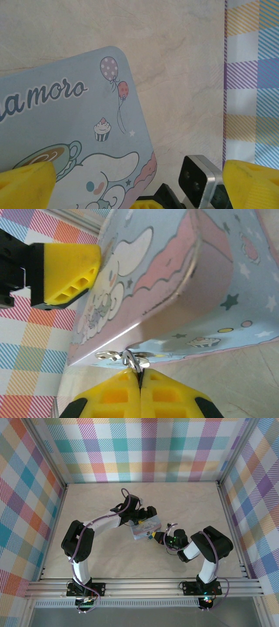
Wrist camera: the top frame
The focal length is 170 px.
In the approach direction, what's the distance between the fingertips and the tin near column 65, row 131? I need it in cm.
1.6 cm
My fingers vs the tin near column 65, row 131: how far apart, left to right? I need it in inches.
1.7 in to the left
